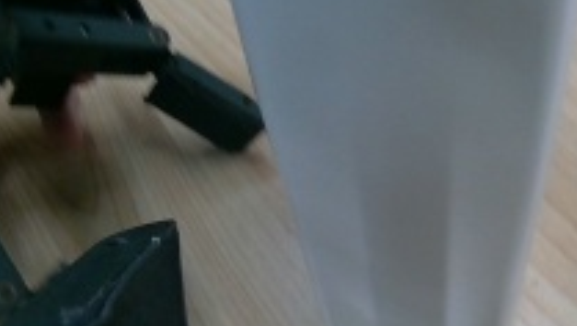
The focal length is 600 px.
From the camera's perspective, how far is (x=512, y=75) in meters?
0.080

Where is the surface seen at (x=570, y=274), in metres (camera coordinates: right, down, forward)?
(0.089, 0.035, 0.177)

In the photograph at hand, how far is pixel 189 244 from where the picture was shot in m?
0.218

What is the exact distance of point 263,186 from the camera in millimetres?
227

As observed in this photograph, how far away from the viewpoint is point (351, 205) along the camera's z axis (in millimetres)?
100

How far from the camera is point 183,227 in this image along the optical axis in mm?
223

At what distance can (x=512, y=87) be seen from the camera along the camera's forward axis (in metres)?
0.082

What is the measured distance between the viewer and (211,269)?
0.686 ft

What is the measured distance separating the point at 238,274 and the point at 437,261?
0.111 m

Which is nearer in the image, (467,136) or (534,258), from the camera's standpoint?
(467,136)

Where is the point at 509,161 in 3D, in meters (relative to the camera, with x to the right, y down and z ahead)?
(0.035, 0.000, 0.092)

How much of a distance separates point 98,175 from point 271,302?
94mm

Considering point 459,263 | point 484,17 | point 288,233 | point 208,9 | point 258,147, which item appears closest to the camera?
point 484,17

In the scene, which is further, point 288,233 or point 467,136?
point 288,233

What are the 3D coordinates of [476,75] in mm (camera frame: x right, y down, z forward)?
(25, -12, 79)

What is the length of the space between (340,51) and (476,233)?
0.043 m

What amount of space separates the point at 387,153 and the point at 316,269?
4.3 cm

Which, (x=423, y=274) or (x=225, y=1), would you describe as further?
(x=225, y=1)

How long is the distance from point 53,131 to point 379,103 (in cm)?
19.0

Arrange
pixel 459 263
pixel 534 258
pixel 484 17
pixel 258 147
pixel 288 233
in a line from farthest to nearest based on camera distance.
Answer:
pixel 258 147 > pixel 288 233 > pixel 534 258 > pixel 459 263 > pixel 484 17

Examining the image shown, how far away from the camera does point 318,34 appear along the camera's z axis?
79 millimetres

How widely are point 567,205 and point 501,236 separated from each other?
0.105 metres

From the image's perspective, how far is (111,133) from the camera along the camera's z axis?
26.1 centimetres
